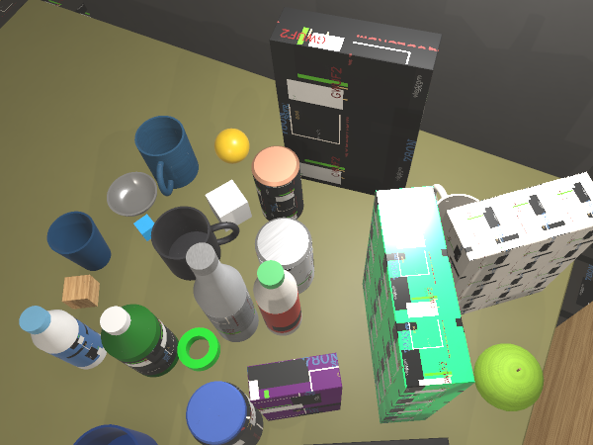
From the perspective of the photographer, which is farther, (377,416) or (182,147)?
(182,147)

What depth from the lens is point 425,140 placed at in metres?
0.85

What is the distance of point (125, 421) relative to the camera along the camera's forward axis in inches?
26.87

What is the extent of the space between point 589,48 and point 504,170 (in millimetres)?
204

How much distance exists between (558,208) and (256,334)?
1.362 feet

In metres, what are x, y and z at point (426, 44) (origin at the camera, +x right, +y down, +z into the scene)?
(0.142, -0.194, 0.568)

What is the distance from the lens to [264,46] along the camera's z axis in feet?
3.47

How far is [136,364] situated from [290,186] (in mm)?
298

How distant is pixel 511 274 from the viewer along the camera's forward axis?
1.988 feet

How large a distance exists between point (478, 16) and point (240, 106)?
40.9 centimetres

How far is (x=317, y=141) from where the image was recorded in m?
0.73

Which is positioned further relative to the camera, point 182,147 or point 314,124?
point 182,147

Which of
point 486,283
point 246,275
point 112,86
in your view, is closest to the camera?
point 486,283

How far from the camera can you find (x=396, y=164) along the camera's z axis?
72.2cm

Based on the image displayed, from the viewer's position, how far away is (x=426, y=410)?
1.883ft

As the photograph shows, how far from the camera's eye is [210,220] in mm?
812

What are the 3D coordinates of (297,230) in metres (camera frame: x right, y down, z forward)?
(0.002, 0.011, 0.671)

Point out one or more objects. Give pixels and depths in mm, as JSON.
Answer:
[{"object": "mug", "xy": [172, 162], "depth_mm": 782}, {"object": "box", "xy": [521, 239], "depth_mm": 527}, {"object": "cup", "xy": [75, 236], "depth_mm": 770}]
